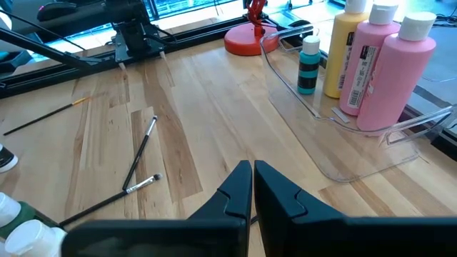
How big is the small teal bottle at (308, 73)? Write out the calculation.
Actual size ≈ 10.4 cm
Endpoints: (307, 94), (312, 35)
Size in pixels = √((312 - 307)² + (94 - 35)²) = 59 px
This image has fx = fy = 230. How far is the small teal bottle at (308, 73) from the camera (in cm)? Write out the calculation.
Distance = focal length · actual size / size in pixels = 230 · 10.4 / 59 = 40.5 cm
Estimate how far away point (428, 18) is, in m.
0.235
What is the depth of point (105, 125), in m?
0.440
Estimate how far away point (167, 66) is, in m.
0.579
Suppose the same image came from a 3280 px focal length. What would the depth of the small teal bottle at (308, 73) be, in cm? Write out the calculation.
Distance = focal length · actual size / size in pixels = 3280 · 10.4 / 59 = 578.2 cm
